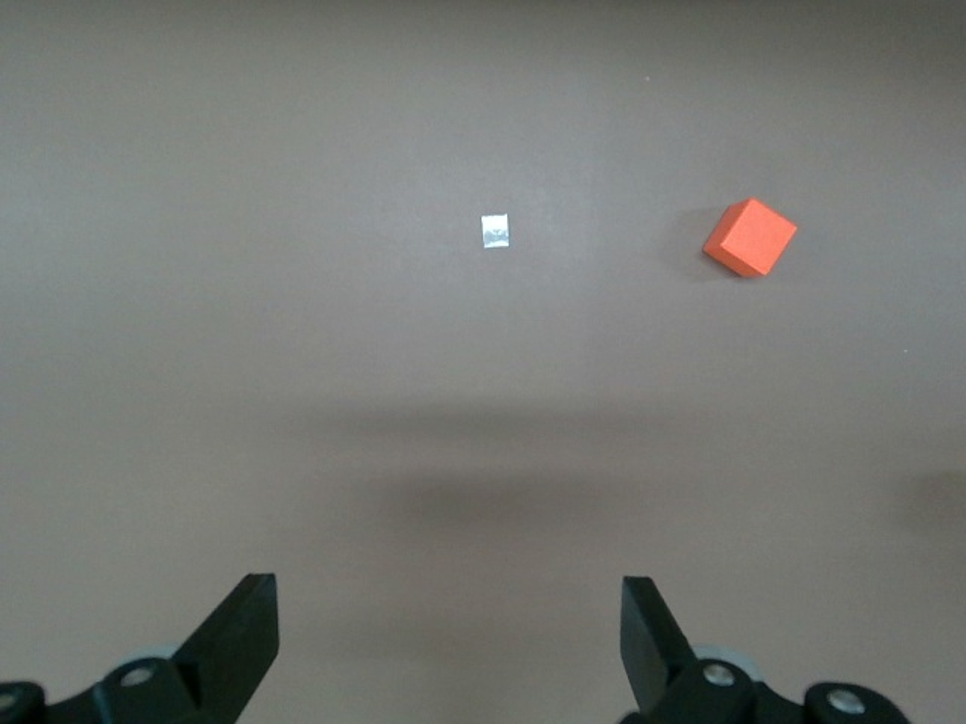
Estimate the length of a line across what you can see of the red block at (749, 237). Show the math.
True size ≈ 5.7 cm
Opposite edges: (722, 220), (778, 256)
Size in pixels = √((778 - 722)² + (256 - 220)²) = 67 px
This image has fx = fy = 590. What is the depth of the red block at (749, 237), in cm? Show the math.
Depth = focal length × true size / size in pixels = 590 × 5.7 / 67 = 50.2 cm
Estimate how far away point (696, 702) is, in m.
0.097
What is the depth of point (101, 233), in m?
0.562
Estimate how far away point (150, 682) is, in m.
0.102
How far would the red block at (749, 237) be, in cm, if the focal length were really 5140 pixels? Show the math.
Depth = focal length × true size / size in pixels = 5140 × 5.7 / 67 = 437.3 cm
